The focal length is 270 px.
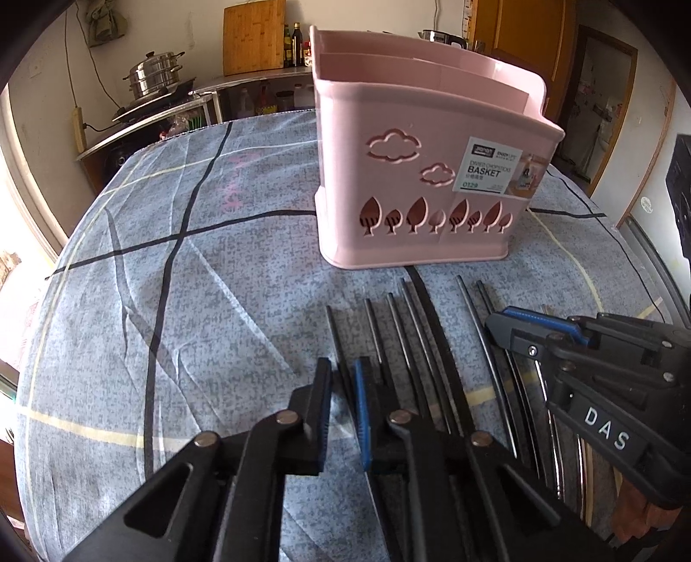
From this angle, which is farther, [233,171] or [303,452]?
[233,171]

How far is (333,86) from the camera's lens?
8.0 cm

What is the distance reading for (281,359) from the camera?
0.127 metres

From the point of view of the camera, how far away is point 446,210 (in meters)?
0.140

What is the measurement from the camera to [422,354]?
130mm

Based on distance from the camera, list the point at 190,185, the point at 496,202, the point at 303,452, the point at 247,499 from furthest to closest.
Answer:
1. the point at 190,185
2. the point at 496,202
3. the point at 303,452
4. the point at 247,499

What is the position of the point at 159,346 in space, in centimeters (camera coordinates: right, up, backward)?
(-10.7, -2.9, -12.7)

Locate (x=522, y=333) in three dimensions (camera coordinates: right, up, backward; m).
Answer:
(0.091, -0.018, -0.110)

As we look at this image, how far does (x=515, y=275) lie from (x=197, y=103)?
3.619 ft

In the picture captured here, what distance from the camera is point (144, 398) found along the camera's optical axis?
10.8 cm

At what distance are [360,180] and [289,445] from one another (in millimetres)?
115

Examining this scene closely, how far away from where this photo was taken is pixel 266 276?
0.159 meters

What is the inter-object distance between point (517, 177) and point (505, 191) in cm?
1.2

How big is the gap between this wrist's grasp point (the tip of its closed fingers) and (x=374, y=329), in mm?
26

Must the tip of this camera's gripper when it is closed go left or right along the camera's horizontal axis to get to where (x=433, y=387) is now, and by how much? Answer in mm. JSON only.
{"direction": "right", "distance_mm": 45}

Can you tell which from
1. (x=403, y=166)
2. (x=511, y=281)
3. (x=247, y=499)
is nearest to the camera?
(x=247, y=499)

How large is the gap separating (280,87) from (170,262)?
1338mm

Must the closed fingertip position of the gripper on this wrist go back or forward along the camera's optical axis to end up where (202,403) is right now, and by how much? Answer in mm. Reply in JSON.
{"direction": "back", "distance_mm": 20}

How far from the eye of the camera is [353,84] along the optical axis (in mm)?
79

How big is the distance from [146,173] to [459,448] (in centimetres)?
42.6

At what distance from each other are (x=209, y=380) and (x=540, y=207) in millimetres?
338

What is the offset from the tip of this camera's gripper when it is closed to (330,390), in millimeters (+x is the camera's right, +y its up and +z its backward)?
(-4, -4, 25)

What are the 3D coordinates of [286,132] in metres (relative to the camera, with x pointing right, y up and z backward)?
(-0.073, 0.218, -0.299)

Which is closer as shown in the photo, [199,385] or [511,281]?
[199,385]

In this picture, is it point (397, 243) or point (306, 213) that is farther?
point (306, 213)

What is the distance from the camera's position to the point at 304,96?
1.041m

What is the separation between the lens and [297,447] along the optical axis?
6.9 cm
